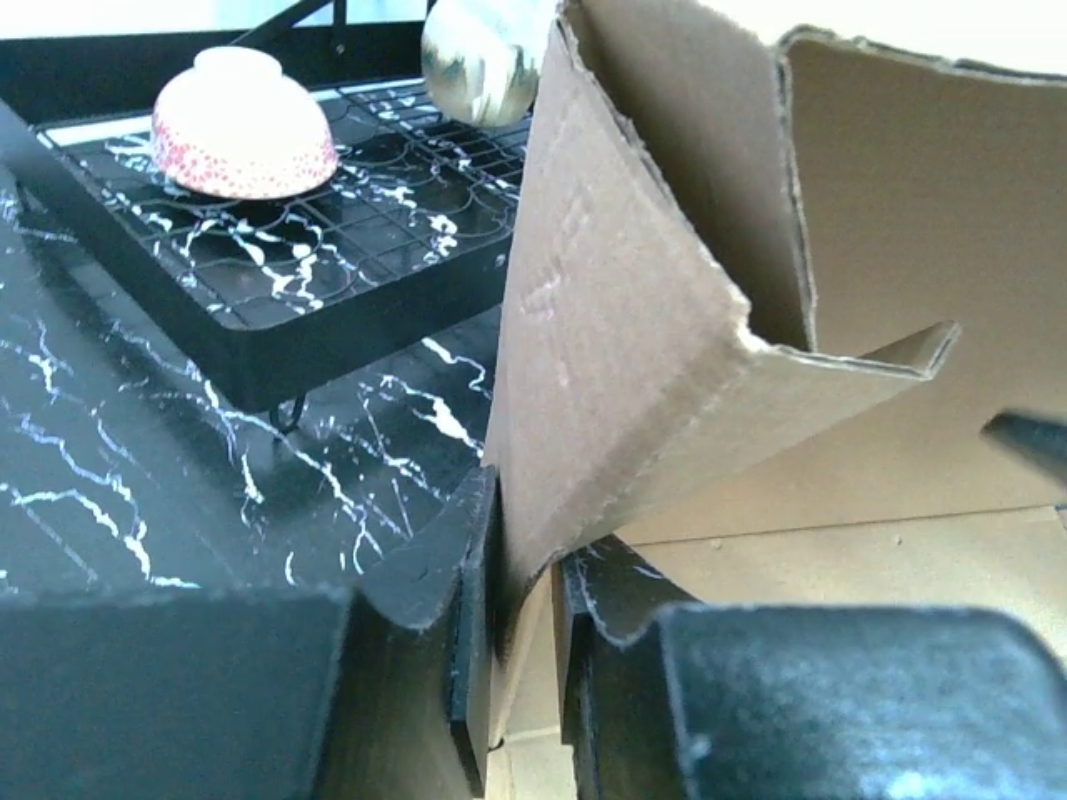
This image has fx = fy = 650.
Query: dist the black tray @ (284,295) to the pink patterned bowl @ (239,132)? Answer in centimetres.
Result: Somewhere around 10.3cm.
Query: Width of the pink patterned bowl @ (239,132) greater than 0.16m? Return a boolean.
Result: False
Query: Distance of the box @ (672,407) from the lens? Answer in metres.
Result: The box @ (672,407) sits about 0.068m away.
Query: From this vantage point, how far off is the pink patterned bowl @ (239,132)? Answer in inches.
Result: The camera is 15.1in from the pink patterned bowl @ (239,132).
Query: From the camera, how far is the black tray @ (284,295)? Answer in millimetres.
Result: Somewhere near 382mm.
